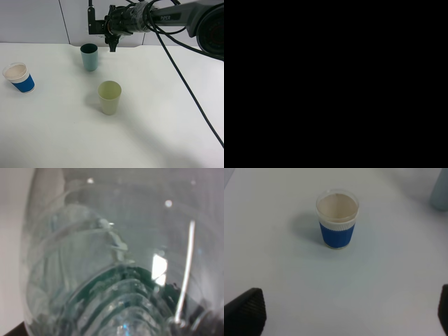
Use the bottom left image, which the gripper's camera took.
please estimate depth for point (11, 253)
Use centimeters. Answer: approximately 21.5 cm
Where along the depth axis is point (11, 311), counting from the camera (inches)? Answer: approximately 8.5 in
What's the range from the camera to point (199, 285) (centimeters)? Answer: approximately 22.0 cm
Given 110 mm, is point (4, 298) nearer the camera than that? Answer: no
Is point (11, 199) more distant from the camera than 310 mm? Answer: no
